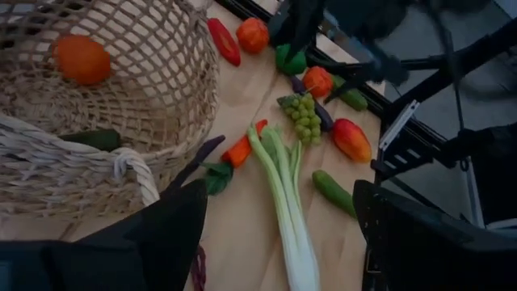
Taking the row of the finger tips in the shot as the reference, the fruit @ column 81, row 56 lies above it.
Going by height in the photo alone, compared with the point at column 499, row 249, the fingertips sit higher.
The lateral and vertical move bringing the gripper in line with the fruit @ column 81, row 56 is 278 mm left and 51 mm up.
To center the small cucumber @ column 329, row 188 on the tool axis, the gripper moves 125 mm right and 198 mm down.
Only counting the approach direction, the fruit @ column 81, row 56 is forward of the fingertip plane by 313 mm.
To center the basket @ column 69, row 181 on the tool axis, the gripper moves 177 mm left and 49 mm down.
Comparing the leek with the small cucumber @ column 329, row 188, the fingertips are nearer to the leek.
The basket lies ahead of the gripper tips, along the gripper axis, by 105 mm.
